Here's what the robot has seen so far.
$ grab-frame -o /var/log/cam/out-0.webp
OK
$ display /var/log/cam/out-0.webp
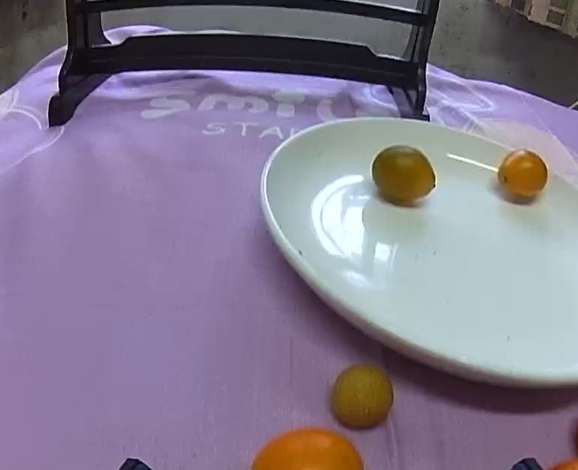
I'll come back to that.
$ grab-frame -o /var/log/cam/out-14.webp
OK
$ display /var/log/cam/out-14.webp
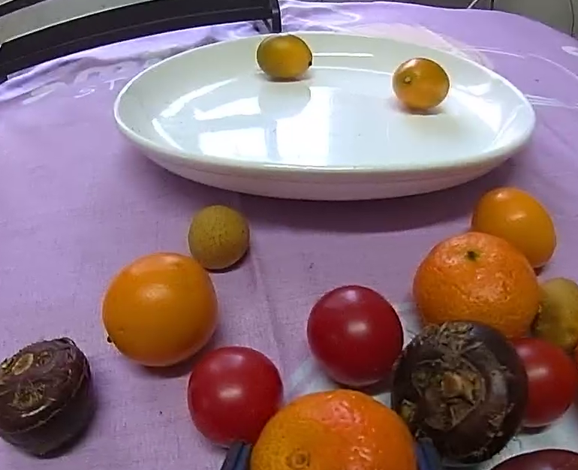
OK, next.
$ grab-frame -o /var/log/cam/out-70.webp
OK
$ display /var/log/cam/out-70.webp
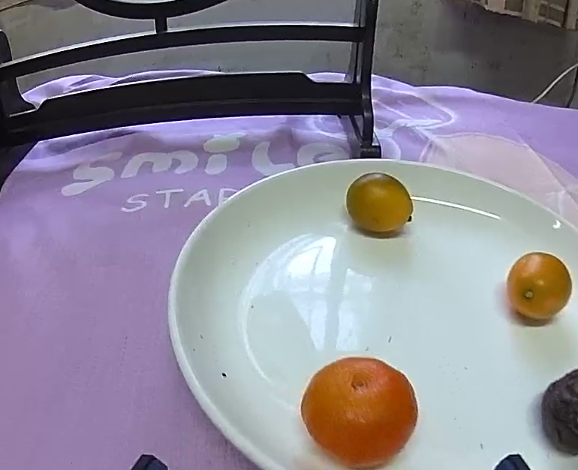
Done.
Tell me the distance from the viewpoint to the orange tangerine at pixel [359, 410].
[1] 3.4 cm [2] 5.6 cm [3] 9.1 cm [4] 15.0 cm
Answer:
[4] 15.0 cm
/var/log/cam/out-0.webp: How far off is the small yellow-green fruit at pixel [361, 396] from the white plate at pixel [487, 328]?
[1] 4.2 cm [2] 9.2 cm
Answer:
[2] 9.2 cm
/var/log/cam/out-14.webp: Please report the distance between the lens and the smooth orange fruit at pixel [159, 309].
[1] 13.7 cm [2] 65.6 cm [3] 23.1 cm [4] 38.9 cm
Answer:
[1] 13.7 cm
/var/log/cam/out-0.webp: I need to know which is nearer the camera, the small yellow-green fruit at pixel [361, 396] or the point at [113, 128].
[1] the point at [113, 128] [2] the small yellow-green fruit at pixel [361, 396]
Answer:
[2] the small yellow-green fruit at pixel [361, 396]
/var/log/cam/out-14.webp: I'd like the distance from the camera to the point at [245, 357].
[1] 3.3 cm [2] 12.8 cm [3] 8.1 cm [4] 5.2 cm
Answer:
[2] 12.8 cm
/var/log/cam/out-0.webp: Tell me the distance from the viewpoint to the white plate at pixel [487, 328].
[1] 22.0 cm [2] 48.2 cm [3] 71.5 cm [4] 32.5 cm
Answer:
[1] 22.0 cm
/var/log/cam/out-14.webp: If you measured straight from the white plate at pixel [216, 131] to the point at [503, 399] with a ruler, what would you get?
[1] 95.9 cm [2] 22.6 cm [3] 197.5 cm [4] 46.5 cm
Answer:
[2] 22.6 cm
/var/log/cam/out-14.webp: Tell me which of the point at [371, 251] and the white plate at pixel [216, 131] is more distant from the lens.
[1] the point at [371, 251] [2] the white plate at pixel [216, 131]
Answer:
[2] the white plate at pixel [216, 131]
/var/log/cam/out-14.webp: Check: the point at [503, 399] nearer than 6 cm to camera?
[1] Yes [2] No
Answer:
[2] No
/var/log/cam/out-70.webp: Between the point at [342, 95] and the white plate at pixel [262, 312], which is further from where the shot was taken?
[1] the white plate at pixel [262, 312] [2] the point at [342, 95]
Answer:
[2] the point at [342, 95]
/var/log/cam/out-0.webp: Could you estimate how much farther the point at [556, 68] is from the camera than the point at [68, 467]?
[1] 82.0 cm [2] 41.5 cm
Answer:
[1] 82.0 cm
